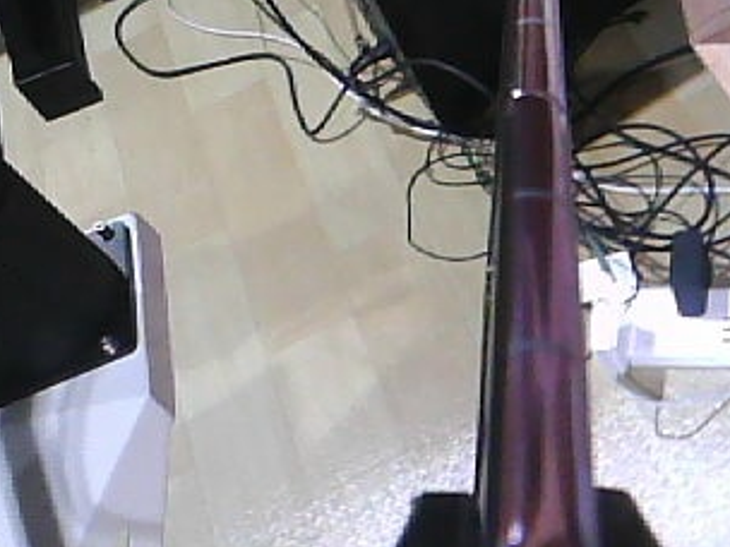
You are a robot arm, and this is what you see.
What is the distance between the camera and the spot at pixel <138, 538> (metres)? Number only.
0.568
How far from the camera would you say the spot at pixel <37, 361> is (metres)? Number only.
0.513
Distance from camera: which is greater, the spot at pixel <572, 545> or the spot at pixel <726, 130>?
spot at pixel <726, 130>
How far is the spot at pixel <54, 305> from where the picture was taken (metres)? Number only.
0.518
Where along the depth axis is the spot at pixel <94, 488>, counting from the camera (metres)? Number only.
0.524
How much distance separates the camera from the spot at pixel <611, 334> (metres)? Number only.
1.323
